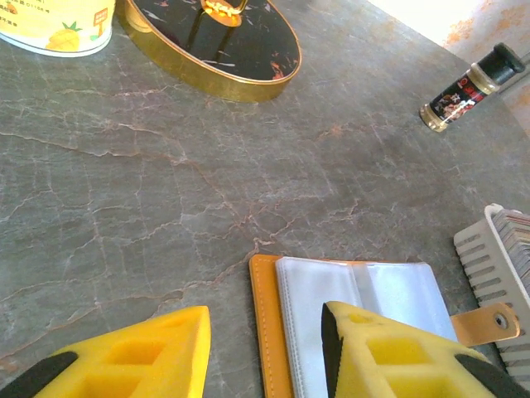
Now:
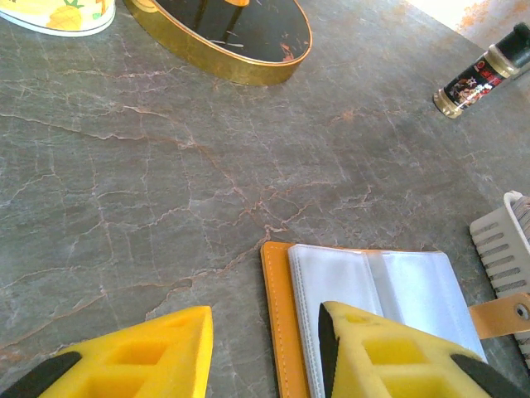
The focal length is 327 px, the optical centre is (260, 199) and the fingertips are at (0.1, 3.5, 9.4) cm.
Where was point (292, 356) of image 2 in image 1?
[278, 364]
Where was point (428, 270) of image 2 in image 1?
[412, 281]
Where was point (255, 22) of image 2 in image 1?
[246, 42]
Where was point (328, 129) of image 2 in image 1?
[316, 144]
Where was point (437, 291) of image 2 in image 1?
[420, 301]
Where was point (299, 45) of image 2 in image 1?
[288, 63]
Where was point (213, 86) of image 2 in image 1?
[205, 103]
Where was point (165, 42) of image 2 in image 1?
[159, 61]
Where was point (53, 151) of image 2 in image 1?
[50, 168]
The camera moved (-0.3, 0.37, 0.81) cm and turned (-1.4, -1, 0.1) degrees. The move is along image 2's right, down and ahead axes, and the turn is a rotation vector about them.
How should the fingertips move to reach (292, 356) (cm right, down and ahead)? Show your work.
In image 1: (278, 364)
Lens distortion: small
Corrected for the turn = (278, 364) rotated by (1.4, 1, -0.1) degrees = (284, 354)
Shift in x = 284 − 292 = -8 px, too small to triangulate
Depth by eye ≈ 14.9 cm
Right of the camera = (x − centre x) × depth ÷ focal length = (292 − 260) × 14.9 ÷ 327 = 1.5 cm
Down from the camera = (y − centre y) × depth ÷ focal length = (356 − 199) × 14.9 ÷ 327 = 7.2 cm
From the fingertips = (right, down, depth) − fingertips = (1.5, 7.2, 14.9) − (0.1, 3.5, 9.4) = (1.4, 3.7, 5.5) cm
Between the fingers? no
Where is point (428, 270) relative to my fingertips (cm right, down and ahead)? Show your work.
In image 1: (412, 281)
Lens distortion: small
Corrected for the turn = (412, 281) rotated by (1.4, 1, -0.1) degrees = (418, 273)
Shift in x = 418 − 428 = -10 px
Pixels from centre = 418 − 260 = 158 px
Depth = (focal length × move right − pixels from centre × move ahead) ÷ shift = (327 × (-0.3) − 158 × 0.81) ÷ (-10) = (-98.1 − 127.98) ÷ (-10) = -226.08 ÷ (-10) = 22.6 cm
Right of the camera = (x − centre x) × depth ÷ focal length = (428 − 260) × 22.6 ÷ 327 = 11.6 cm
Down from the camera = (y − centre y) × depth ÷ focal length = (270 − 199) × 22.6 ÷ 327 = 4.9 cm
From the fingertips = (right, down, depth) − fingertips = (11.6, 4.9, 22.6) − (0.1, 3.5, 9.4) = (11.5, 1.4, 13.2) cm
Between the fingers? no
